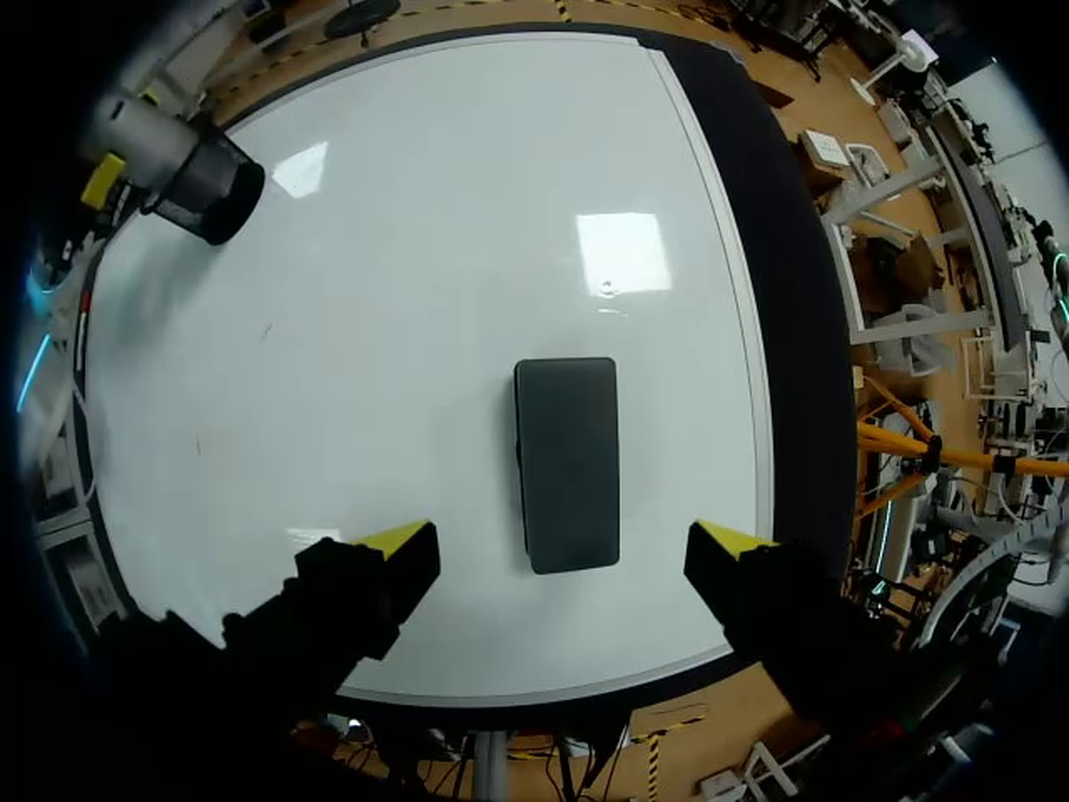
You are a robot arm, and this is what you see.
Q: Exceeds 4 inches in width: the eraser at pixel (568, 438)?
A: No
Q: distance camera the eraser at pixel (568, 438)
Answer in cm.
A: 15.7 centimeters
